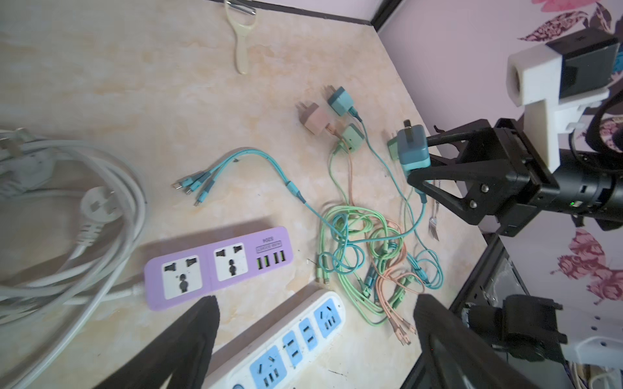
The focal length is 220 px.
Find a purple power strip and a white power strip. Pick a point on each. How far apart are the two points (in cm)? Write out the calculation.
Purple power strip: at (185, 274), depth ~ 23.0 cm
White power strip: at (264, 366), depth ~ 24.1 cm
Difference in the image plane ~ 12.9 cm
Depth difference = 24.1 - 23.0 = 1.1 cm
Straight-line distance = sqrt(difference in the image plane**2 + depth difference**2) = sqrt(12.9**2 + 1.1**2) = 12.9 cm
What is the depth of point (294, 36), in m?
0.482
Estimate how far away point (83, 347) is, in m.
0.201
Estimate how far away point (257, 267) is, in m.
0.270
